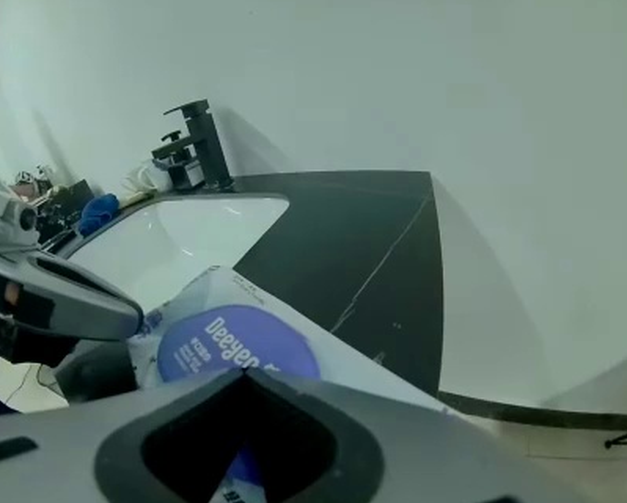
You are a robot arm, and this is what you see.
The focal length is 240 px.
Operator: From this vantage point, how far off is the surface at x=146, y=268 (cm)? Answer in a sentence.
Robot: Looking through the camera, the surface at x=146, y=268 is about 47.8 cm away.
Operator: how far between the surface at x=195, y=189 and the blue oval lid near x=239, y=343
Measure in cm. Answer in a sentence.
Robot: Between the surface at x=195, y=189 and the blue oval lid near x=239, y=343, the distance is 46.8 cm.
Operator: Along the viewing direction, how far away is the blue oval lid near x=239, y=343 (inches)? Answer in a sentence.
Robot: The blue oval lid near x=239, y=343 has a depth from the camera of 4.4 in.
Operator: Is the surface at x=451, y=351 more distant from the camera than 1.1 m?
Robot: no
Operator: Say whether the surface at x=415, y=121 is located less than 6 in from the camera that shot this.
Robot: no
